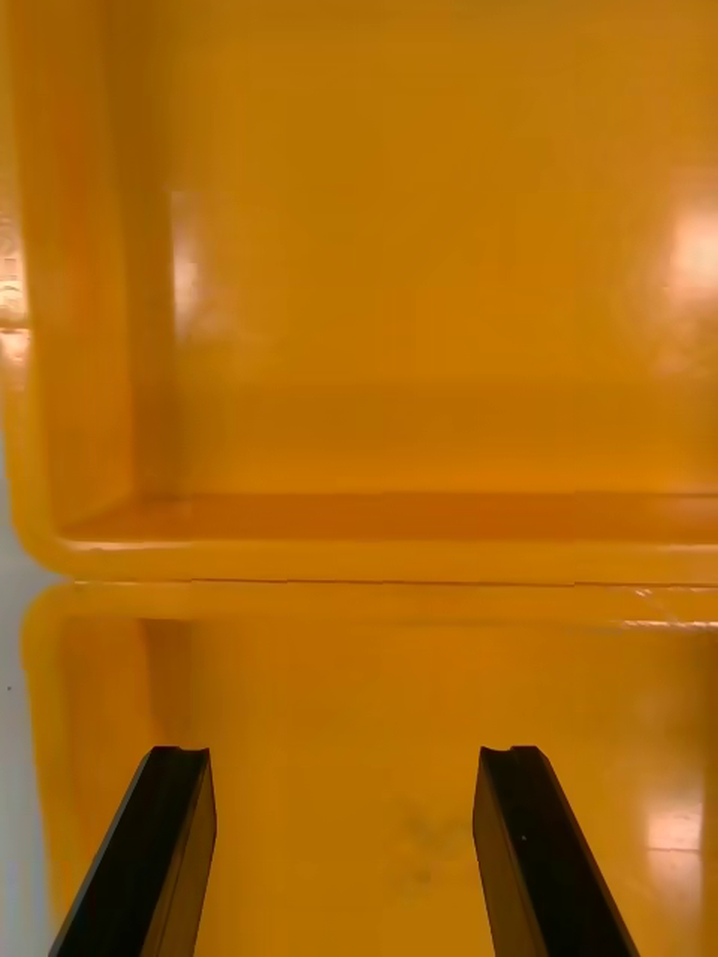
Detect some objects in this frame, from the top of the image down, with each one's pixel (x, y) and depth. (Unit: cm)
- yellow plastic bin: [425, 290], 25.4 cm
- yellow plastic bin: [344, 728], 28.8 cm

